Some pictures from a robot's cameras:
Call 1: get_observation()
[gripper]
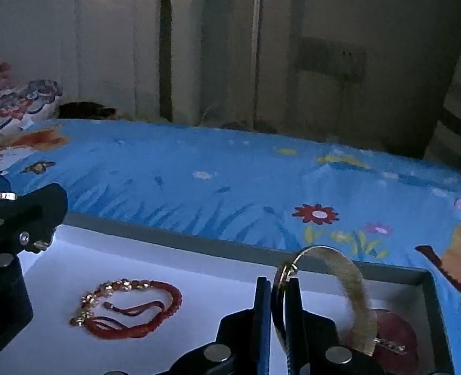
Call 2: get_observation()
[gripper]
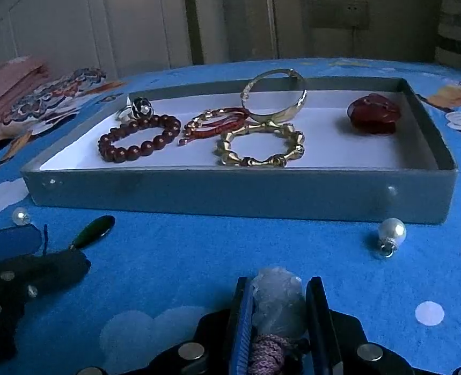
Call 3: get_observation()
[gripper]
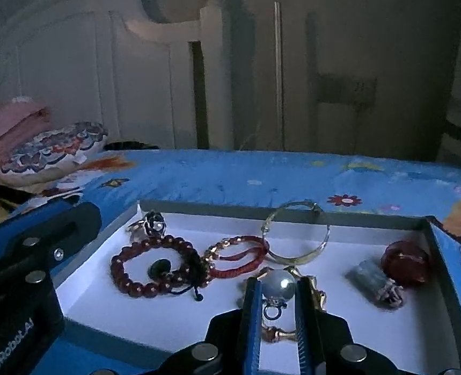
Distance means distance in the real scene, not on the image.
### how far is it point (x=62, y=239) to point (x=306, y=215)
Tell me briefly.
Estimated: 22.5 centimetres.

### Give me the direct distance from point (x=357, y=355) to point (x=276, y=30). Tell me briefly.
About 90.7 centimetres, straight-line.

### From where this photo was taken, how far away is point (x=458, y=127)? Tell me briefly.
It's 59.0 centimetres away.

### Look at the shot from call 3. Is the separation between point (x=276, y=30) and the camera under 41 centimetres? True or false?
false

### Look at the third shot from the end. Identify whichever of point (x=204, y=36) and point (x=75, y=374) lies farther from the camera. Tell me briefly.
Point (x=204, y=36), it's more distant.

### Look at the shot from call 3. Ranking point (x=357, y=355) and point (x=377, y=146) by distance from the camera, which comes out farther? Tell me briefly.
Point (x=377, y=146), it's more distant.

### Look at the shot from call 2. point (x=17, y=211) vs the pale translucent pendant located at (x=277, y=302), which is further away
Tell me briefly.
Point (x=17, y=211) is the more distant one.

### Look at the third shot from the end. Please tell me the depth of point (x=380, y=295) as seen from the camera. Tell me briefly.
19.3 centimetres or so.

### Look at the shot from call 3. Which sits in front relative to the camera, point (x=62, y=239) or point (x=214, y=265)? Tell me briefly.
Point (x=62, y=239) is closer.

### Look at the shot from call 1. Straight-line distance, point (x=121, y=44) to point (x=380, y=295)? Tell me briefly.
I'd say 96.9 centimetres.

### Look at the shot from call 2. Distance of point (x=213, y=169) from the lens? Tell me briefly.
Approximately 17.0 centimetres.

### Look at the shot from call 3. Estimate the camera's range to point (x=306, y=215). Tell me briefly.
29.8 centimetres or so.

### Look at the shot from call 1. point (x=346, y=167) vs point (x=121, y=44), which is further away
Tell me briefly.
Point (x=121, y=44) is farther.

